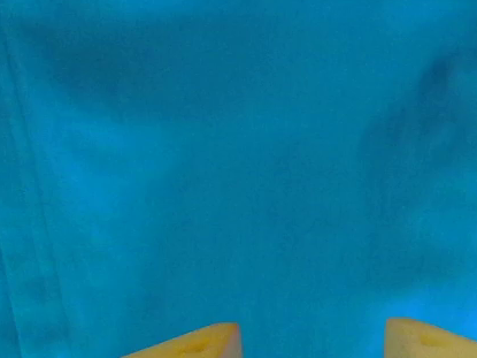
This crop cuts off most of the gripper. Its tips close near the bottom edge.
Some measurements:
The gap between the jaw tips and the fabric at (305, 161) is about 18.9 cm.
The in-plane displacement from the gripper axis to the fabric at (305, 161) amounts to 0.2 cm left and 4.0 cm down.
